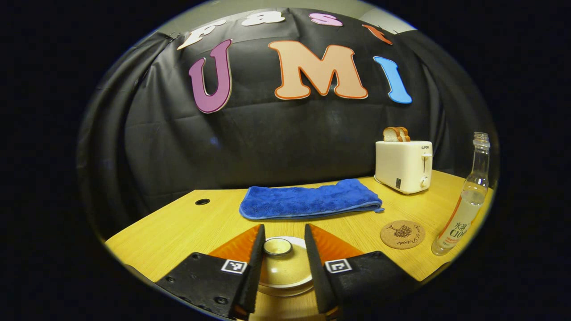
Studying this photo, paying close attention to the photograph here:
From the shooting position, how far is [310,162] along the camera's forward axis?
493 mm

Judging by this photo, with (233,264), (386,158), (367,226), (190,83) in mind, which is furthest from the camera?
(190,83)

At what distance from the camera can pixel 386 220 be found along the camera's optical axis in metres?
0.21

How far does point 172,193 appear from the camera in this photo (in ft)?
1.61

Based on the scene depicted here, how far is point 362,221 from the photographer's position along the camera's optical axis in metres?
0.23

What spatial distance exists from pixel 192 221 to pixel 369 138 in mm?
635

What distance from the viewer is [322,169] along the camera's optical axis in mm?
498

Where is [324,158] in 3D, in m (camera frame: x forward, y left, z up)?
(0.485, -0.136, 0.025)

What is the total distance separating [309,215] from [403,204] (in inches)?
9.37

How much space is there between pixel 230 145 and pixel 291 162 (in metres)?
0.23

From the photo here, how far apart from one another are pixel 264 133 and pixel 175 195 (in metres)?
0.51

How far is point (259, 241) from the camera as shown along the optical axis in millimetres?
115

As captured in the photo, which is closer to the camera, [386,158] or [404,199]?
[404,199]

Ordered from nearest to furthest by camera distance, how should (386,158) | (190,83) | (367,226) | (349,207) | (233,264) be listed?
(233,264), (367,226), (349,207), (386,158), (190,83)

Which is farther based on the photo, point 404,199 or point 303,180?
point 303,180

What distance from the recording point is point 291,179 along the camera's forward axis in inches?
20.26

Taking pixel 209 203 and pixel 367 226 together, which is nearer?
pixel 367 226

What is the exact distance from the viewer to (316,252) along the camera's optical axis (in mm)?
89

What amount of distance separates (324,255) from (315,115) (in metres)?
0.45

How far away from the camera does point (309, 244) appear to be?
111 mm

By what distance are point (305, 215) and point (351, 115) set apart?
403mm

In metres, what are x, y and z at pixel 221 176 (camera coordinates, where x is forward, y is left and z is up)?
(0.517, 0.247, -0.053)

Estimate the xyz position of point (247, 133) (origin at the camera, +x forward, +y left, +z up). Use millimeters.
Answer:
(468, 129, 122)
